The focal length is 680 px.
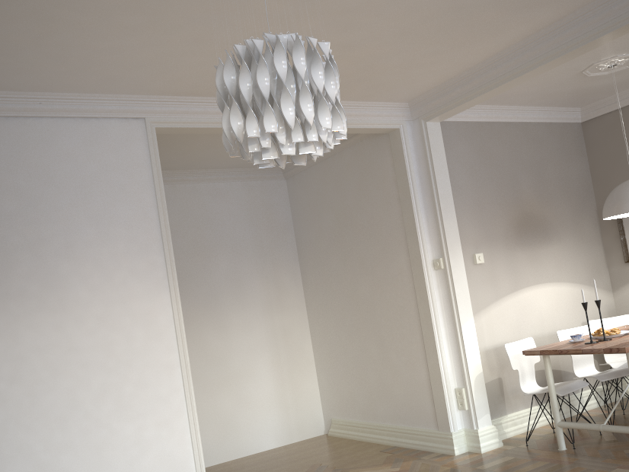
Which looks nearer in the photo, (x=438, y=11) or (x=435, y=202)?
(x=438, y=11)

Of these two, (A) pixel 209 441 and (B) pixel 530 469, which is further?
(A) pixel 209 441

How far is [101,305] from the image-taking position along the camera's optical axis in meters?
4.05

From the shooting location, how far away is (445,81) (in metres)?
4.99

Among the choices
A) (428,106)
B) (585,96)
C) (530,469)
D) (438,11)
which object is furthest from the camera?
(585,96)

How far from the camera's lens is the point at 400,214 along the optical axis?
218 inches

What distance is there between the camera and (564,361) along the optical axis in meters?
5.95

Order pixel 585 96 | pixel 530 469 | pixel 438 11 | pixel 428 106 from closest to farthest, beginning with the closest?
pixel 438 11
pixel 530 469
pixel 428 106
pixel 585 96

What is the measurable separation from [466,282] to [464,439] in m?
1.23

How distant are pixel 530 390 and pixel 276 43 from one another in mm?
4173

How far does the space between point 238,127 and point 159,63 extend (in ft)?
7.30

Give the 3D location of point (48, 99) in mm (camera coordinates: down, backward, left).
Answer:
(-801, -4041, 1563)

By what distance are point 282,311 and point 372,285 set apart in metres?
1.28

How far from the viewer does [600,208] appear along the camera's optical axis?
21.3 ft

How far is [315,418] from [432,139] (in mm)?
3141

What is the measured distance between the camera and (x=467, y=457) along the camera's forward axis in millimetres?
5002

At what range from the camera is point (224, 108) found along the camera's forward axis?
1891 millimetres

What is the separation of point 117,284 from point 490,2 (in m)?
2.69

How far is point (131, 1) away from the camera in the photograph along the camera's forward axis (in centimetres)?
308

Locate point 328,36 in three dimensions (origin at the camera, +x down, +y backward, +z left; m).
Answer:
(-1.11, -3.82, -0.08)

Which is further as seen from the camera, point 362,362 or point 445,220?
point 362,362

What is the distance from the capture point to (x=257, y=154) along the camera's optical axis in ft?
6.26

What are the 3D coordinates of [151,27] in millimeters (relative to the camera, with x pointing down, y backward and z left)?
(-1021, -3379, 801)
